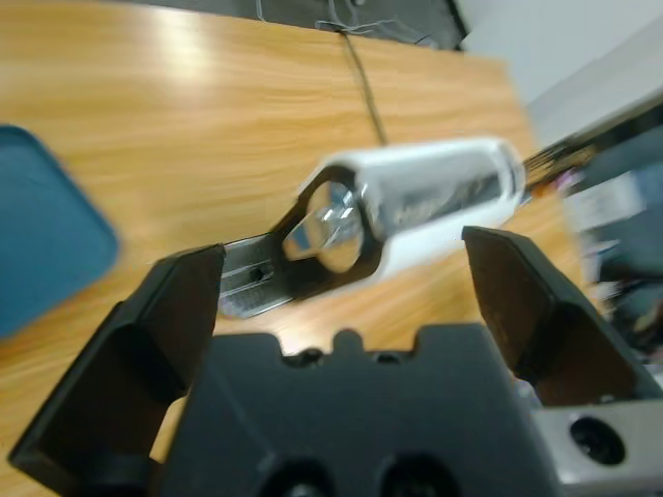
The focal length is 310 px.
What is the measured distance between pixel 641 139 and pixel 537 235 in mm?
1724

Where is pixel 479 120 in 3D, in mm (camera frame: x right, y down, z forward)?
(326, -343, 713)

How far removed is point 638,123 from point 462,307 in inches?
82.70

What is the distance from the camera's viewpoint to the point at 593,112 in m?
1.736

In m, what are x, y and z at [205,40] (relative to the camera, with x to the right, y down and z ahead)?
(-0.174, -0.298, 0.399)

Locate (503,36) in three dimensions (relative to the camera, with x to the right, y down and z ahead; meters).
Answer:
(1.081, -1.515, 1.982)

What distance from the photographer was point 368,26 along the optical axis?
1.731 m

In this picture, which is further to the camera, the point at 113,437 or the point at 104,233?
the point at 104,233

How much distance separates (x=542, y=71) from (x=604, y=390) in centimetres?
249.5

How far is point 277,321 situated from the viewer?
0.368 metres

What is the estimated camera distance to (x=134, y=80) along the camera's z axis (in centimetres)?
34.3

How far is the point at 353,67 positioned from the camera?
53.4 cm

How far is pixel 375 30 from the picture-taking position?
1.756 metres

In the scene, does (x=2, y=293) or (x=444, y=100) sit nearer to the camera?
(x=2, y=293)

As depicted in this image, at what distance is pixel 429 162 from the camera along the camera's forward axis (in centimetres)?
23.3

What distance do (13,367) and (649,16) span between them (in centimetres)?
256.8

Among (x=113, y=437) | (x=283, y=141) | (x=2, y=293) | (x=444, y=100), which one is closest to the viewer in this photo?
(x=113, y=437)

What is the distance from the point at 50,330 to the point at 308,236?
0.241 metres

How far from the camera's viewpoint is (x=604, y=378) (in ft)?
0.205

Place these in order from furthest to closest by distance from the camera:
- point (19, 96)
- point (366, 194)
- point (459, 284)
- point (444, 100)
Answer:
point (444, 100)
point (459, 284)
point (19, 96)
point (366, 194)

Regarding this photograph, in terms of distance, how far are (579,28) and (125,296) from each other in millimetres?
2502

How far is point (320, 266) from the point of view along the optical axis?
280 millimetres
